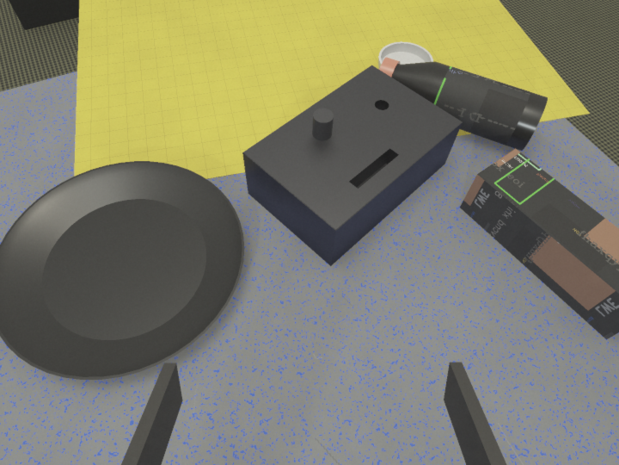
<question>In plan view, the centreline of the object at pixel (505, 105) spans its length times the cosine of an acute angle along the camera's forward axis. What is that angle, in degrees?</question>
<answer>66°.</answer>
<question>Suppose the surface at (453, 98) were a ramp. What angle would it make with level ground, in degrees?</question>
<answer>54°.</answer>
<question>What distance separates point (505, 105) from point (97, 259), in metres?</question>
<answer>0.35 meters.</answer>
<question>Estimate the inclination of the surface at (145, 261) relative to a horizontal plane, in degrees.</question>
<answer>0°.</answer>
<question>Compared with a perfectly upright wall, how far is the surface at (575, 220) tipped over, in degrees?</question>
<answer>90°.</answer>
